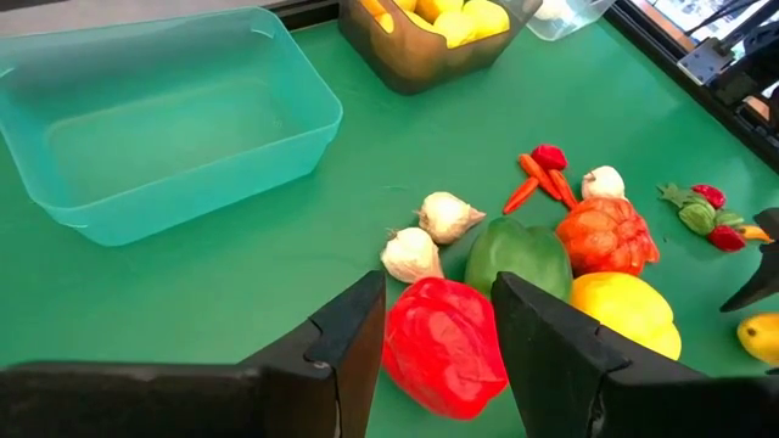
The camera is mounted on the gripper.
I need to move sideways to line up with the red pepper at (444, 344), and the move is 19 mm right.
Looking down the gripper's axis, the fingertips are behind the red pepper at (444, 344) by 89 mm.
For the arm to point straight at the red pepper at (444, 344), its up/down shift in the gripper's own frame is 85 mm down.
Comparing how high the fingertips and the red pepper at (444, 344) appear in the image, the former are higher.
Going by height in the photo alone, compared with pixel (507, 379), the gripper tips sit higher.
